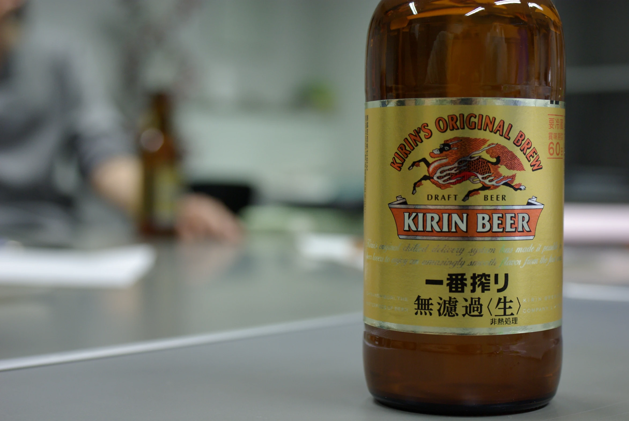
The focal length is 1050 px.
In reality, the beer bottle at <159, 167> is 0.05 m wide.
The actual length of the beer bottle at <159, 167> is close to 0.23 m.
